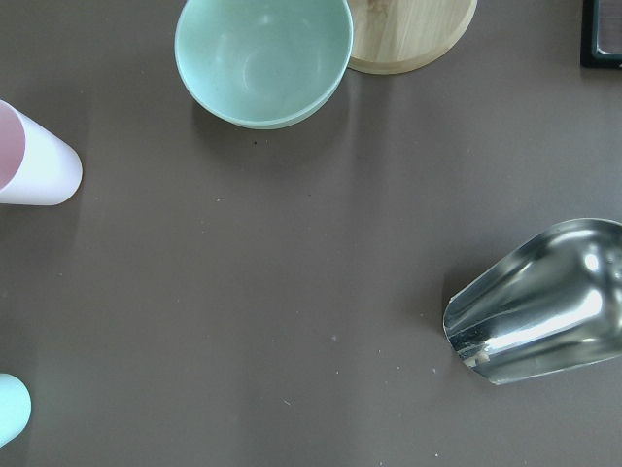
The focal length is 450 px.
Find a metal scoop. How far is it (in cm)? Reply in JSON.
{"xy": [539, 305], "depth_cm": 29.9}
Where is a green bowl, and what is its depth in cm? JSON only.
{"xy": [263, 59], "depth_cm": 37.8}
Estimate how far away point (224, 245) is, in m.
0.38
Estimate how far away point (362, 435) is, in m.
0.35
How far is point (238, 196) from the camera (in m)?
0.38
